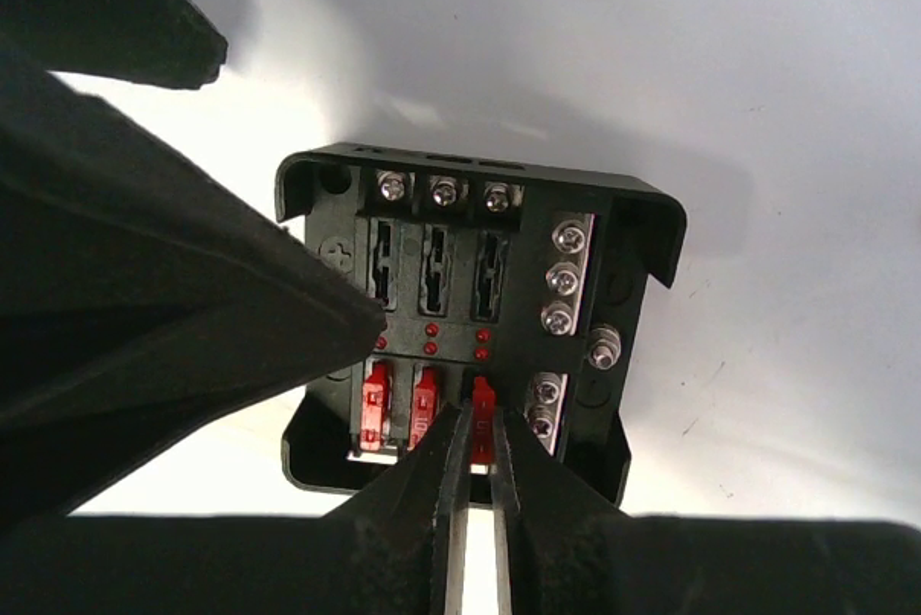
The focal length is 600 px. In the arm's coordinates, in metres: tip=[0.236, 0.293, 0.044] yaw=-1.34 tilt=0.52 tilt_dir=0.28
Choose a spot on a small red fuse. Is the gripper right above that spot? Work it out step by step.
Small red fuse: pixel (377, 385)
Spot straight below the gripper: (471, 400)
Gap right in the image ≈ -0.023 m
Gap up in the image ≈ 0.006 m
Image right, in the arm's axes = (cos(yaw), sin(yaw)) = (cos(-1.34), sin(-1.34)) = (0.229, -0.973)
Image up, in the arm's axes = (-sin(yaw), cos(yaw)) = (0.973, 0.229)
Move = gap right · image right + gap up · image up = -0.023 · (0.229, -0.973) + 0.006 · (0.973, 0.229) = (0.001, 0.024) m
Goal = tip + move = (0.236, 0.293) + (0.001, 0.024) = (0.237, 0.317) m
Distance to move = √(0.001² + 0.024²) = 0.024 m
Lined up (within 0.02 m)? 0.024 ≥ 0.02, so no
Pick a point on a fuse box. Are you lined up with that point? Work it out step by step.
Fuse box: pixel (507, 270)
Spot straight below the gripper: (471, 400)
Gap right in the image ≈ 0.009 m
Gap up in the image ≈ 0.035 m
Image right, in the arm's axes = (cos(yaw), sin(yaw)) = (cos(-1.34), sin(-1.34)) = (0.229, -0.973)
Image up, in the arm's axes = (-sin(yaw), cos(yaw)) = (0.973, 0.229)
Move = gap right · image right + gap up · image up = 0.009 · (0.229, -0.973) + 0.035 · (0.973, 0.229) = (0.036, -0.001) m
Goal = tip + move = (0.236, 0.293) + (0.036, -0.001) = (0.272, 0.292) m
Distance to move = √(0.036² + (-0.001)²) = 0.036 m
Lined up (within 0.02 m)? 0.036 ≥ 0.02, so no
